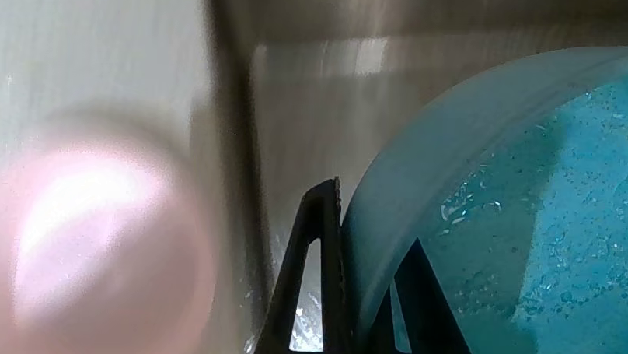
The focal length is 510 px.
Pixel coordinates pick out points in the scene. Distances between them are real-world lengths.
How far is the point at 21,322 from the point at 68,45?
0.161m

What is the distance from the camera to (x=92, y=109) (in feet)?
0.955

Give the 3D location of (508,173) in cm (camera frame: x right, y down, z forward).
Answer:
(5.4, -0.1, 14.3)

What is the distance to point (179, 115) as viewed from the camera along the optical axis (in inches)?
11.73

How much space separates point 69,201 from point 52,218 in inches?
0.53

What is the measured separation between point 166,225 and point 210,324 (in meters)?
0.061

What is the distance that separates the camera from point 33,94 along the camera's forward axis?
28.8 centimetres

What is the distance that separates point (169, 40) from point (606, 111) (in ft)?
0.810

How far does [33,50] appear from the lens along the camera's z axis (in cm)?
29.6

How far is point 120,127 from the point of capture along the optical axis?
0.291 m

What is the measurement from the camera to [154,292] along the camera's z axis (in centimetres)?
27.4

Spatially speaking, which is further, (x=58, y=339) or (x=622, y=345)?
(x=58, y=339)

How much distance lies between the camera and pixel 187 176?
0.289 m

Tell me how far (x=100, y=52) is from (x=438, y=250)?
242 millimetres

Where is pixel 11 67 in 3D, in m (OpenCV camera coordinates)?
(-0.175, -0.063, 0.291)

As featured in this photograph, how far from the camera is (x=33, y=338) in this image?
257 millimetres

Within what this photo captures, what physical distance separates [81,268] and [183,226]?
0.199ft

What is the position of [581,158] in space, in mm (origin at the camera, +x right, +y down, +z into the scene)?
(73, -5, 141)

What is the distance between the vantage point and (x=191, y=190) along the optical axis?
0.945 feet

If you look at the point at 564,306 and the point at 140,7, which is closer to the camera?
the point at 564,306
